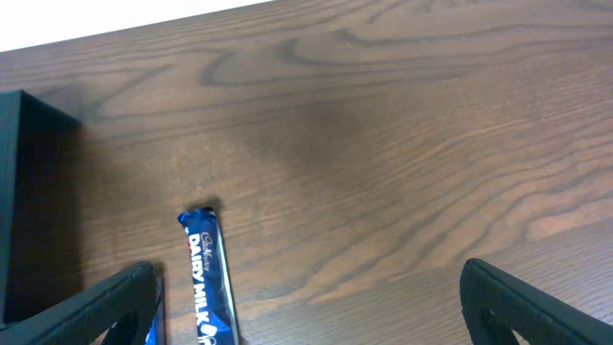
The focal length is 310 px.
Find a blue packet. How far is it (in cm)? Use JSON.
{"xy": [215, 316], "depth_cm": 25.8}
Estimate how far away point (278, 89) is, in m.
0.35
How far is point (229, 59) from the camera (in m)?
0.36
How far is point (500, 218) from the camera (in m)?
0.31
